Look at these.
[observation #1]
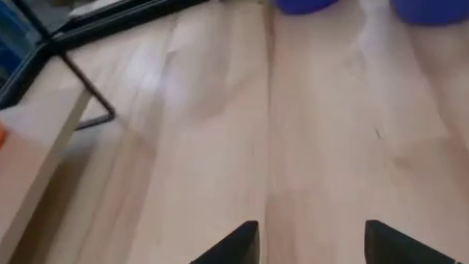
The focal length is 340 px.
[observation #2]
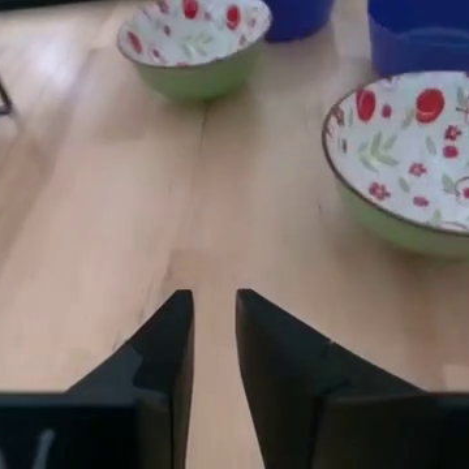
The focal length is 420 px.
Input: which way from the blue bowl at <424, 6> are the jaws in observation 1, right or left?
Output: Left
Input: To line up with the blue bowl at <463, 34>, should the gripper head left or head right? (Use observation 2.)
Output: Right
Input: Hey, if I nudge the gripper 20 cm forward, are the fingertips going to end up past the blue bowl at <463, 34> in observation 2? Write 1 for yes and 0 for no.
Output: 0
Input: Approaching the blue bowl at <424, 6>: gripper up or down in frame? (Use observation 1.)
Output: Up
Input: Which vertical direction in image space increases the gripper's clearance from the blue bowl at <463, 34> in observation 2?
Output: Down
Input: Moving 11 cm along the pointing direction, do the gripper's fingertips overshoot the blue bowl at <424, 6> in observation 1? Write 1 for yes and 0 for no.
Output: 0
